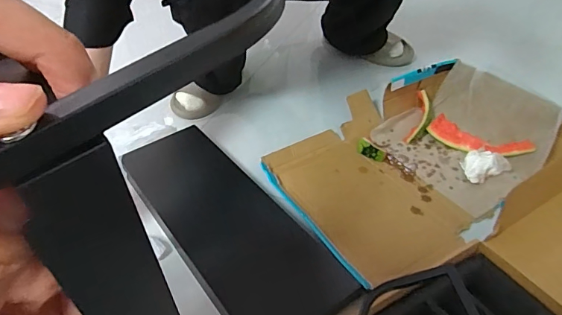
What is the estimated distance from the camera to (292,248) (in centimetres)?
62.9

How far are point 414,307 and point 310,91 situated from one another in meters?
0.557

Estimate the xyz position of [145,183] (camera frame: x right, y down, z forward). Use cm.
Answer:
(-24.4, 4.7, 73.9)

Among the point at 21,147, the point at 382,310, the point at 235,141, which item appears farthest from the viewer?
the point at 235,141

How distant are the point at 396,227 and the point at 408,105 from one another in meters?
0.333

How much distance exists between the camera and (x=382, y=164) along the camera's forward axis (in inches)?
31.73

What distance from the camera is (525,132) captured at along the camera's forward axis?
812mm

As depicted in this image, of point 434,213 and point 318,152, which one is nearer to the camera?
point 434,213

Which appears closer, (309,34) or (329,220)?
(329,220)

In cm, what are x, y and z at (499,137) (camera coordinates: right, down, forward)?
(42.1, -4.0, 84.7)

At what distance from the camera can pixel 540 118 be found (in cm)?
79.8

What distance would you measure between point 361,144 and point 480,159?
0.207 meters

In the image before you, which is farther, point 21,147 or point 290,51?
point 290,51

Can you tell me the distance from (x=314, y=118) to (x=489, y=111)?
1.138 feet

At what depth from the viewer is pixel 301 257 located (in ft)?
2.027

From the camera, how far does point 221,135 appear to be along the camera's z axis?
0.903m

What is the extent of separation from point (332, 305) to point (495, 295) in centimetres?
19.7

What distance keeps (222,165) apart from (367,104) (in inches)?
13.82

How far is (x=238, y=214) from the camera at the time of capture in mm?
683

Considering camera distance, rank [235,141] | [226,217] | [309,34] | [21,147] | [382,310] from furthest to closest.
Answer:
[309,34], [235,141], [226,217], [382,310], [21,147]

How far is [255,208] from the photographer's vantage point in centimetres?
68.6

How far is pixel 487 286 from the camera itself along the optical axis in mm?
546

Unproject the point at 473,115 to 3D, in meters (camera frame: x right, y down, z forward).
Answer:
(0.395, -0.088, 0.894)
